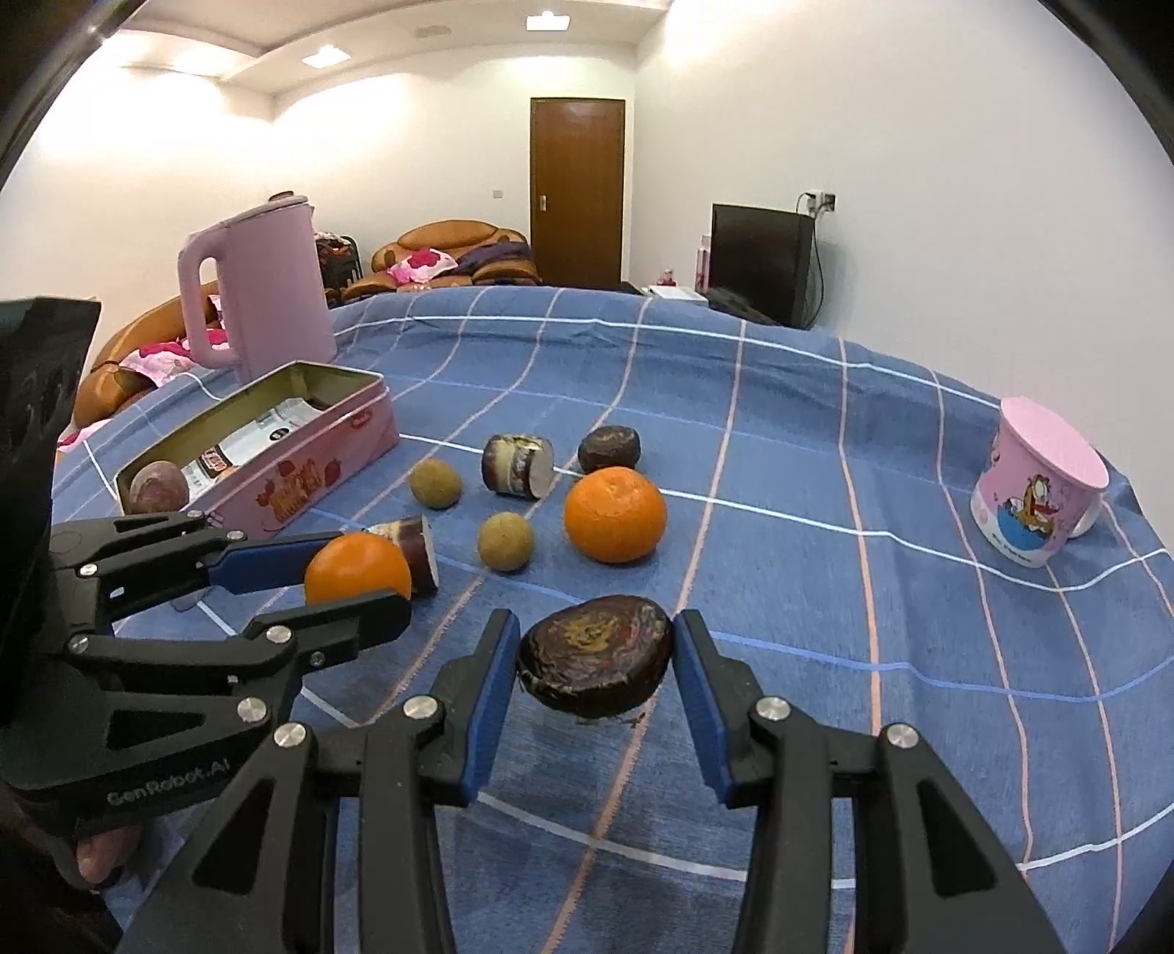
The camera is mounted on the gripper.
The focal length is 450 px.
> Which direction should the dark brown fruit at (596, 657) be pushed, toward the camera or away from the camera, so it ends up the same distance from the lens as the pink kettle?
(A) toward the camera
(B) away from the camera
B
> If the small green-brown round fruit at (507, 538) and the dark brown fruit at (596, 657) were towed in a line straight toward the camera, would the small green-brown round fruit at (507, 538) be in front?
(A) yes
(B) no
B
> If this were one lens of a stereo pair, which would show the larger disparity between left and right images: the small green-brown round fruit at (507, 538) or the pink kettle?
(A) the small green-brown round fruit
(B) the pink kettle
A
> To centre the pink kettle in the photo, should the camera be panned right or left?
(A) right
(B) left
B
> If pixel rows were numbered from the bottom of the photo upward, which of the dark brown fruit at (596, 657) or the pink kettle would sit on a lower-numbered row?
(A) the pink kettle
(B) the dark brown fruit
B
> Does nudging the small green-brown round fruit at (507, 538) toward the right edge of the picture mean closing in on the pink kettle sideways?
(A) no
(B) yes
A
